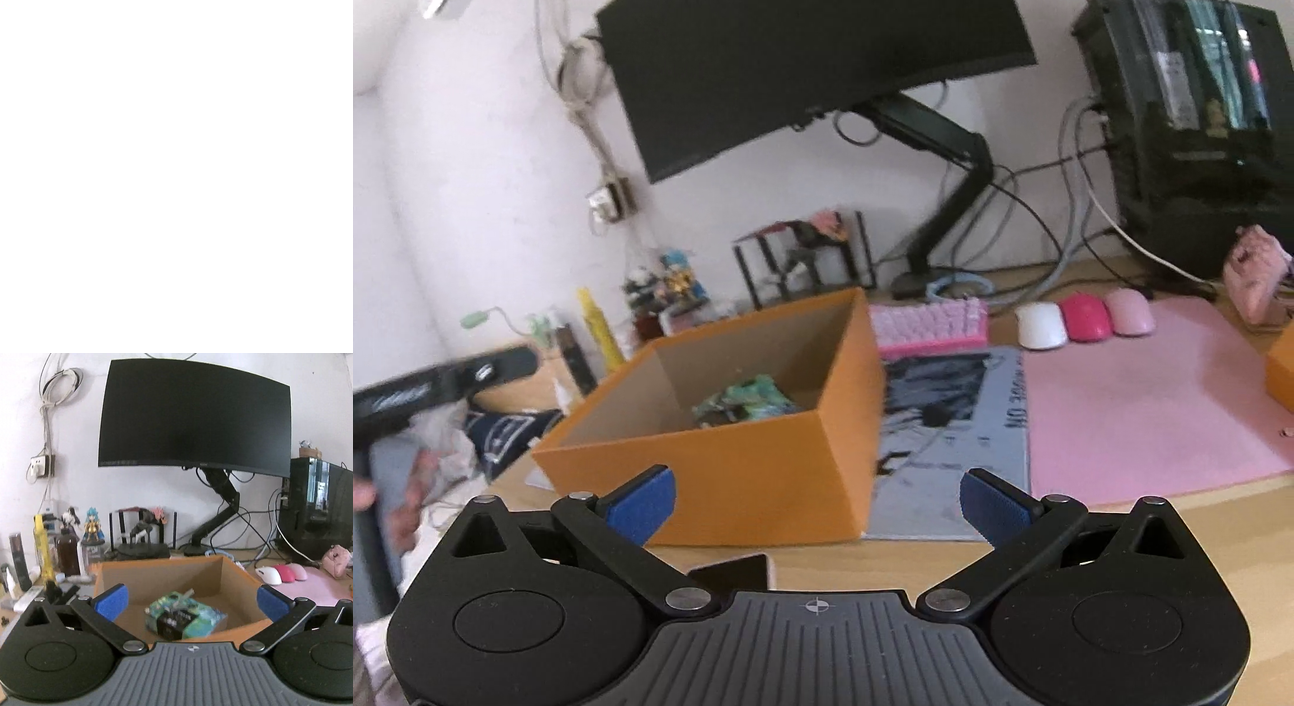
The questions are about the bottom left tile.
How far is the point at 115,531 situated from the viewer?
804mm

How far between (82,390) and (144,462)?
550mm

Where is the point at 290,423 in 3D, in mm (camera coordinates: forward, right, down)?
(531, 366, -359)

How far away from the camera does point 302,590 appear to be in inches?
19.91

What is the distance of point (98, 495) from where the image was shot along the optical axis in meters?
0.785

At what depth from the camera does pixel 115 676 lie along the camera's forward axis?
42 millimetres

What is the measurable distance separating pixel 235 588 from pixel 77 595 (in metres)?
0.400

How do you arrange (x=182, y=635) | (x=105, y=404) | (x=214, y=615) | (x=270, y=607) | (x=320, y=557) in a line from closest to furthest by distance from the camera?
(x=270, y=607)
(x=182, y=635)
(x=214, y=615)
(x=105, y=404)
(x=320, y=557)

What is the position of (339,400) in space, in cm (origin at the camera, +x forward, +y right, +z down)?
(72.3, 93.8, -80.0)

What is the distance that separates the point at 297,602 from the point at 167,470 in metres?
0.750

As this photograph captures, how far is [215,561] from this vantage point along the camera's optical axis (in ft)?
1.552

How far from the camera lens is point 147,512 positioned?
786 millimetres

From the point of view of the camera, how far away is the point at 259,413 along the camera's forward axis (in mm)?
516

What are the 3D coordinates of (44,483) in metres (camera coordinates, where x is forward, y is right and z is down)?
(0.745, -0.591, -0.206)

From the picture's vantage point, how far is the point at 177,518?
2.727ft

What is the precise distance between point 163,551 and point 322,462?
0.737m

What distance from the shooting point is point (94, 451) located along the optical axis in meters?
0.739

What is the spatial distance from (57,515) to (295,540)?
101.1 cm

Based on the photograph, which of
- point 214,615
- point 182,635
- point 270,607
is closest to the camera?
point 270,607

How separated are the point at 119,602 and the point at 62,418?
2.961 ft

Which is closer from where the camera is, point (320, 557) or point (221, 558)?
point (221, 558)

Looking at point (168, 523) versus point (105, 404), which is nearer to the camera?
point (105, 404)

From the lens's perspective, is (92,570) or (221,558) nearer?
(221,558)
